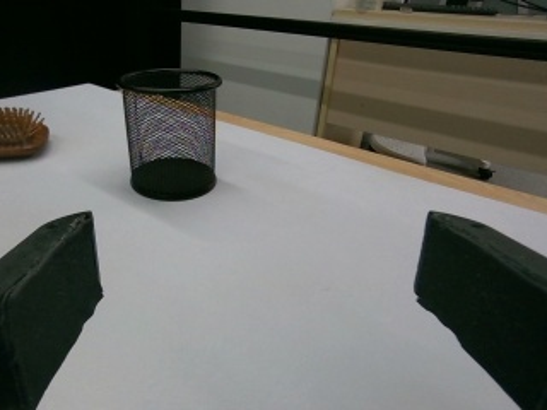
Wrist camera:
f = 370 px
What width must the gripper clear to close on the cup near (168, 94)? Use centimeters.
7.5

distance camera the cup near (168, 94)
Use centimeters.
28.6

